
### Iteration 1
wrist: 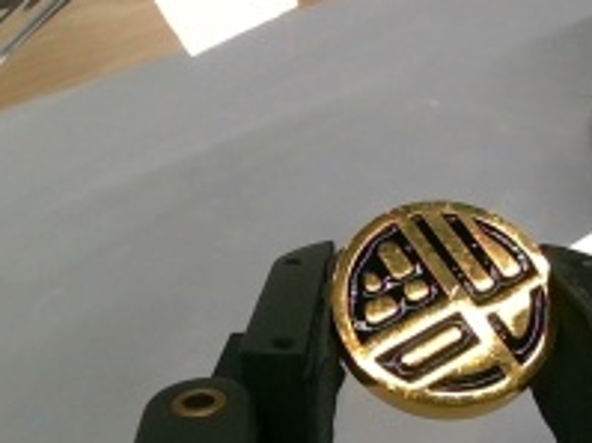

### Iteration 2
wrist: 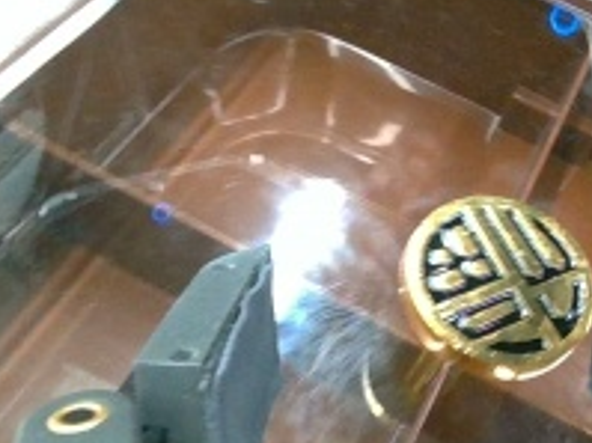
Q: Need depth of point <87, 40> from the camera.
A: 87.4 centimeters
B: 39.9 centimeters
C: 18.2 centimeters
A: C
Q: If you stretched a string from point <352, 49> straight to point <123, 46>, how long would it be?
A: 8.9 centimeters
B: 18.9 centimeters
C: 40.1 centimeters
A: A
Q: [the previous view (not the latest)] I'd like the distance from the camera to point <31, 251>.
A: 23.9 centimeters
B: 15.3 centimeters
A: A
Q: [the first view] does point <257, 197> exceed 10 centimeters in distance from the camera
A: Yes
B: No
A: A
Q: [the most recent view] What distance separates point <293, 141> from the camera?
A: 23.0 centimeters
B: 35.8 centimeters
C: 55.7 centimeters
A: A
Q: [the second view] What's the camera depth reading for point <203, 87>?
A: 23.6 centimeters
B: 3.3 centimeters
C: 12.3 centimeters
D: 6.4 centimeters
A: A
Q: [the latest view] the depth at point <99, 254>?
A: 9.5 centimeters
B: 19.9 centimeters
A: B
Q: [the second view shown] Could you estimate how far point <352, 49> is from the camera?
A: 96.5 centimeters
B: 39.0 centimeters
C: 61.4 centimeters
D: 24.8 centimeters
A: D
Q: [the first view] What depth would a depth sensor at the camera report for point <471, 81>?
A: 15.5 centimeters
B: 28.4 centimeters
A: B
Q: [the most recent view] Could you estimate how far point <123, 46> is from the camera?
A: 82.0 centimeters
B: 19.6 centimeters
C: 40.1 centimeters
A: B
